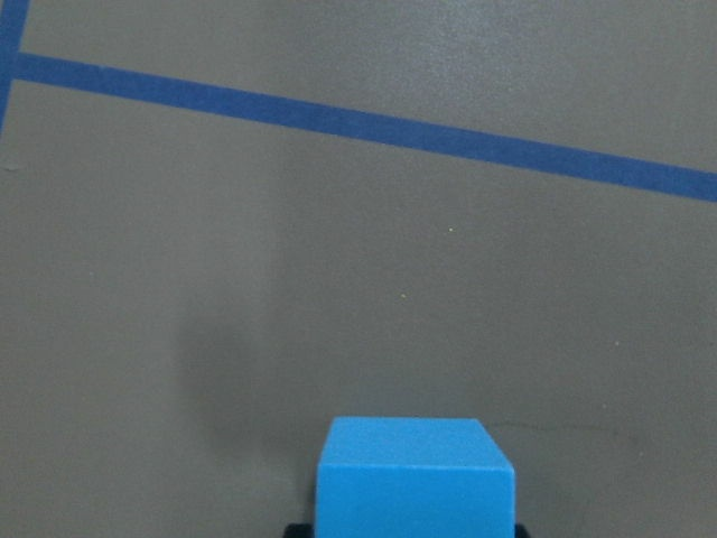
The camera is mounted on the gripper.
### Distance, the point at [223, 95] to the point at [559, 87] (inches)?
Just about 4.7 inches.

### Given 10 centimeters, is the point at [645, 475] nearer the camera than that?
nope

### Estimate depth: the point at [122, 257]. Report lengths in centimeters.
18.5 centimeters.

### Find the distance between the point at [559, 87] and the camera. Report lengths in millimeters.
Looks like 184 millimeters.

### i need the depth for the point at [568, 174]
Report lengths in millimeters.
Roughly 183 millimeters from the viewpoint.

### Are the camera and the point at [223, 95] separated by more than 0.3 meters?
nope

